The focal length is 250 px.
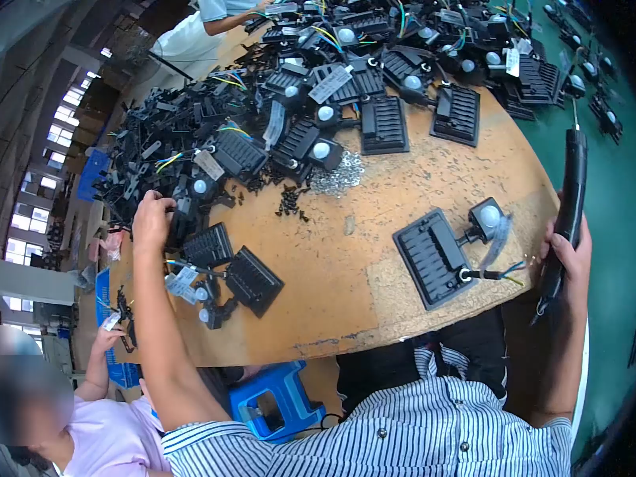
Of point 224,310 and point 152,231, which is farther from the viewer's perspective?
point 224,310

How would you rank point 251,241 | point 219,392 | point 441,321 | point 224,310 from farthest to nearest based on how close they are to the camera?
point 219,392 → point 251,241 → point 224,310 → point 441,321

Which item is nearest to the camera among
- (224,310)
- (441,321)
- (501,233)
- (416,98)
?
(501,233)

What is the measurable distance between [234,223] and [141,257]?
0.634ft

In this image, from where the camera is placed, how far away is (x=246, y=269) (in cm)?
38.3

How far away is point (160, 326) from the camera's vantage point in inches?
9.88

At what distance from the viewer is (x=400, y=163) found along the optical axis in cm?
32.9

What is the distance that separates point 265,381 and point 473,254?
873 mm

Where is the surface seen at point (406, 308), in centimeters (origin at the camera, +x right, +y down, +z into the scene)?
(11.4, 8.7, 28.9)

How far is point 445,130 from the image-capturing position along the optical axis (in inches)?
11.39

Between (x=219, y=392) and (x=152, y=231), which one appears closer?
(x=152, y=231)

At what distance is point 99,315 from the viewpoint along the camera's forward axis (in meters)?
0.919

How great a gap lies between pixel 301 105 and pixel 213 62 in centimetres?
264.3

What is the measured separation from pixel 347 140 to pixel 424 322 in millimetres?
291

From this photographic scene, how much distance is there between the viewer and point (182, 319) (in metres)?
0.451

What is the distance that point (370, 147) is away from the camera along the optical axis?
0.335 m

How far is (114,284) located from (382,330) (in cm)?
93.0

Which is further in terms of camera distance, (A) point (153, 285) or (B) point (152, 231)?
(B) point (152, 231)

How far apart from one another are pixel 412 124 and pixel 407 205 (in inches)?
5.23

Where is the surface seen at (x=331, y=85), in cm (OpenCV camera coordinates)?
(2.6, -22.6, 31.0)

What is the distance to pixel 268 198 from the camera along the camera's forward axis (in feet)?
1.359

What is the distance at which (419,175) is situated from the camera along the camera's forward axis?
1.027 ft

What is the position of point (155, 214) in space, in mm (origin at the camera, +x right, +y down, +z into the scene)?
(-253, -40, 320)
